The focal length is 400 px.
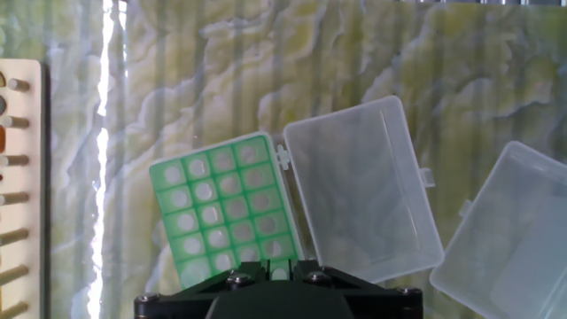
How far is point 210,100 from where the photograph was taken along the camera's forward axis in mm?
410

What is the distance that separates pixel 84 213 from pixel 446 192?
0.370 metres

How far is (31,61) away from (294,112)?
27.3 centimetres

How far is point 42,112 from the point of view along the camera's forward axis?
41.4 centimetres

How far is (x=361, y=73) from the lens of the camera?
403 millimetres

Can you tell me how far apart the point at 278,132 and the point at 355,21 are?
13.5 centimetres

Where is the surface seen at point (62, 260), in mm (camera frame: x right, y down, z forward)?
(-233, 110, 419)

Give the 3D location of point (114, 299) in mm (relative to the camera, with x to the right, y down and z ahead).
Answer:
(-178, 150, 418)

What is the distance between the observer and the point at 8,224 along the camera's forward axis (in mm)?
412

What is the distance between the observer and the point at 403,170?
0.403 meters

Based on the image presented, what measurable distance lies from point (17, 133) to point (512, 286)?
52.2 centimetres

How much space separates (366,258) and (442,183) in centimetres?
10.7

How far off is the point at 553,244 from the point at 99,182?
46.1 cm

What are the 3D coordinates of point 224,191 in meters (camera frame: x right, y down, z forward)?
(-0.043, 0.025, 0.279)

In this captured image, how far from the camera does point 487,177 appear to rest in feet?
1.311

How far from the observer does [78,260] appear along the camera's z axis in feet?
1.374

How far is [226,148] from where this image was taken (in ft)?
0.909

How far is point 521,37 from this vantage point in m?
0.396
